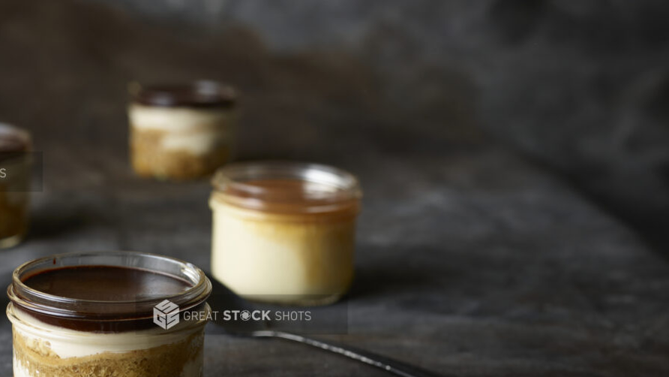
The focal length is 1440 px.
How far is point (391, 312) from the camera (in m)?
0.673
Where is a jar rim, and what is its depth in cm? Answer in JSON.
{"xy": [108, 306], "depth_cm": 47.5}
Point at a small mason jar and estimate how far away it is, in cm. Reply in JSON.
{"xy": [108, 348], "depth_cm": 47.8}
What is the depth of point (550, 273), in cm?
75.0
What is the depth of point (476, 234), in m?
0.835
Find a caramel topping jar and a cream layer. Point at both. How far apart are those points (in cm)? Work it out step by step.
Caramel topping jar: at (285, 230), depth ≈ 65.8 cm
Cream layer: at (94, 339), depth ≈ 47.6 cm
Offset across the image ≈ 8.2 cm
Depth offset = 65.8 - 47.6 = 18.2 cm
Distance = sqrt(offset across the image^2 + depth offset^2) = sqrt(8.2^2 + 18.2^2) = 20.0 cm
